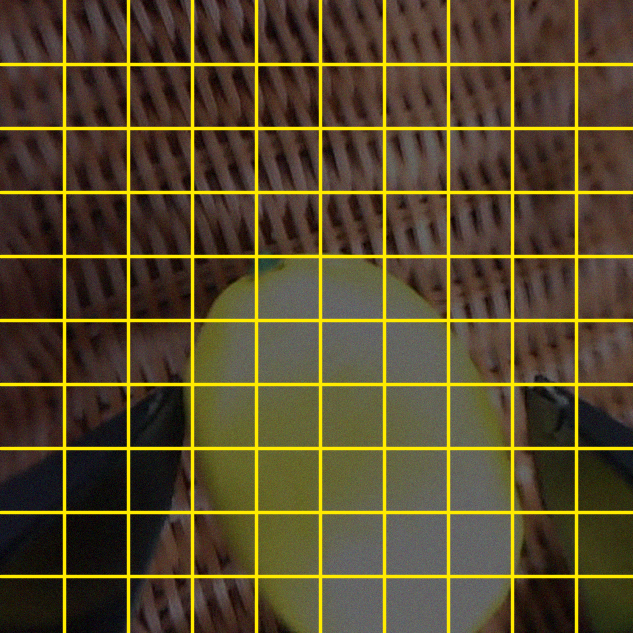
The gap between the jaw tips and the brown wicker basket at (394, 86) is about 90 mm.
